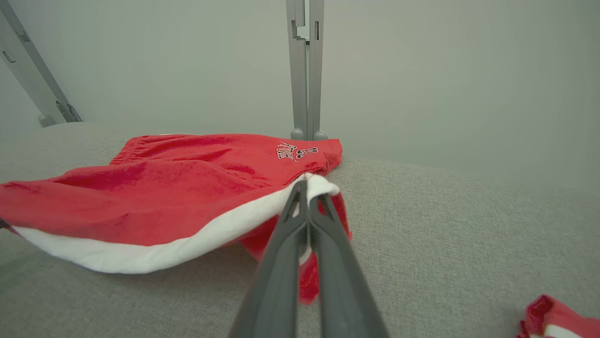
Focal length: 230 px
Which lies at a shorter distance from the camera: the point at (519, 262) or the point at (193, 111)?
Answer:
the point at (519, 262)
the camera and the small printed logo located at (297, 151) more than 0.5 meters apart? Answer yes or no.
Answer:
no
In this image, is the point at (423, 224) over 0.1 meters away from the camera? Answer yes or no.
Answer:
yes
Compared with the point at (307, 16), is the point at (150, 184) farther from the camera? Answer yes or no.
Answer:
no
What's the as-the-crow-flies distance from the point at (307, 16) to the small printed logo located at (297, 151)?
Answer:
about 0.358 meters
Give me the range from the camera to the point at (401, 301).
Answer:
about 0.180 meters
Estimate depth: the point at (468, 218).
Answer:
about 0.247 meters
